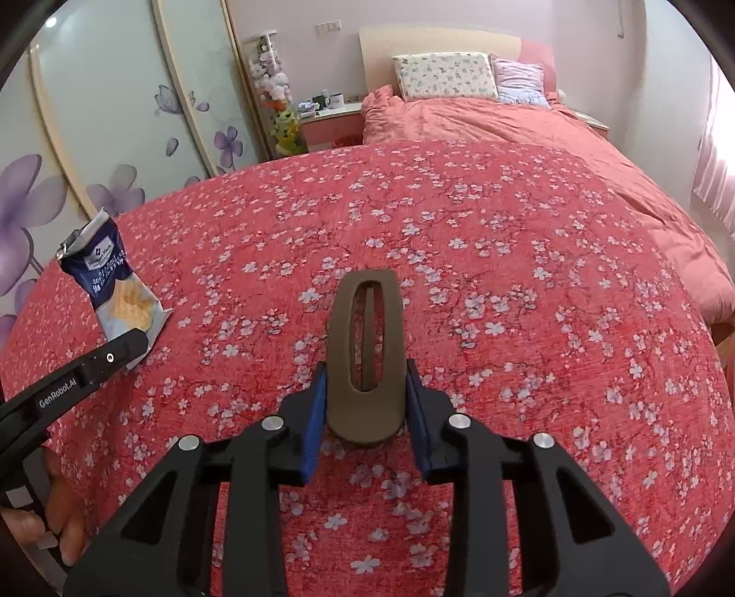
I need the depth offset of point 332,121 relative to point 279,373, please.
Options: 79 cm | 137 cm | 240 cm
137 cm

What's the distance to point 526,101 from the camera position?
Options: 131 cm | 61 cm
131 cm

Is point 537,296 at a shallower depth than point 599,405?
Options: Yes | No
No

whats closer to the camera point 395,236 or point 274,118
Options: point 395,236 | point 274,118
point 395,236

